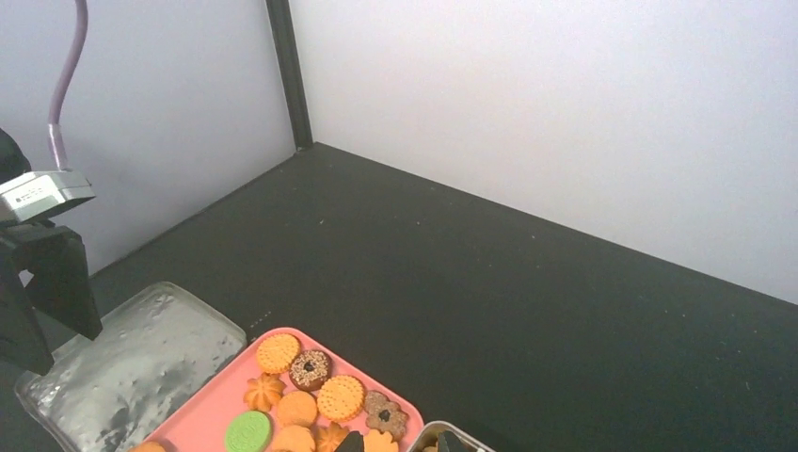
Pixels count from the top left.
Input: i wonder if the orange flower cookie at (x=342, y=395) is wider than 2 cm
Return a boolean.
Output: True
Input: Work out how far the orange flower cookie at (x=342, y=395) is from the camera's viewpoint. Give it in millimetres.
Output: Around 405 mm.
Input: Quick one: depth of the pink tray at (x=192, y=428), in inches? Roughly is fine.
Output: Around 15 in.
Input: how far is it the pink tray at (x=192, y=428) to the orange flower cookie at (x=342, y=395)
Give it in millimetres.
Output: Around 147 mm.
